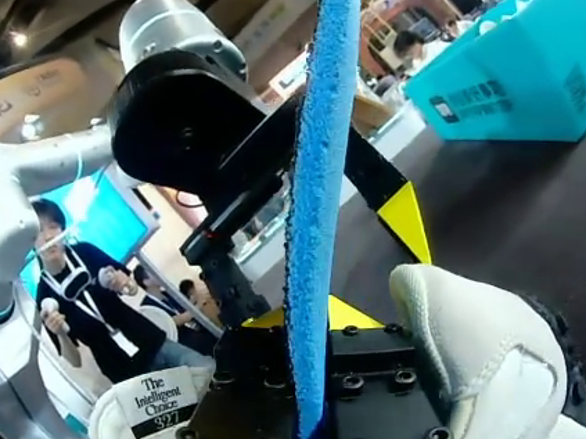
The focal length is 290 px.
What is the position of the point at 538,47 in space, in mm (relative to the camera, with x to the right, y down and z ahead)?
(218, -148, 155)

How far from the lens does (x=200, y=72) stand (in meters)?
0.114

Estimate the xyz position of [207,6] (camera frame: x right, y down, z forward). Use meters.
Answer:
(-2.011, -4.596, 4.951)

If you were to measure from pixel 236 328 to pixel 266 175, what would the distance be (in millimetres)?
101

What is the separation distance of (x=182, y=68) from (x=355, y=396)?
0.137 meters

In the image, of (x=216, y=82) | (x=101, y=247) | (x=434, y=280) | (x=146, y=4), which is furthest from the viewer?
(x=101, y=247)

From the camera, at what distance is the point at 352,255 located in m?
0.466

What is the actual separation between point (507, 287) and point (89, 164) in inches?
25.20

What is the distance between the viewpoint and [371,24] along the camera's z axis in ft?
17.223

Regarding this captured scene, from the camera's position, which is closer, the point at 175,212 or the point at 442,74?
the point at 442,74

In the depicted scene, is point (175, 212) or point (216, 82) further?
point (175, 212)

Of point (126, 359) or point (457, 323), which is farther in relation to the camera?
point (126, 359)

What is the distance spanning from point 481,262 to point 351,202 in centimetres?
52.2

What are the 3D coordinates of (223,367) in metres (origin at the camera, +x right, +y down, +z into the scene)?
(-0.020, 0.042, 0.074)

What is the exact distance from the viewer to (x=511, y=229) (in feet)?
0.673

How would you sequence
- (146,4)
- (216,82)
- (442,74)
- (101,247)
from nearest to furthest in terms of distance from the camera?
(216,82), (146,4), (442,74), (101,247)

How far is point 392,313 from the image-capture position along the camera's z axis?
26.6cm

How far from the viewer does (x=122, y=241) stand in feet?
4.359

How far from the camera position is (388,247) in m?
0.388

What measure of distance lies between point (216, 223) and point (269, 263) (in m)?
1.198

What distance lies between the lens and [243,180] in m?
0.169

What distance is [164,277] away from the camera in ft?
4.891

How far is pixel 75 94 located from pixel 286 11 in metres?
4.784
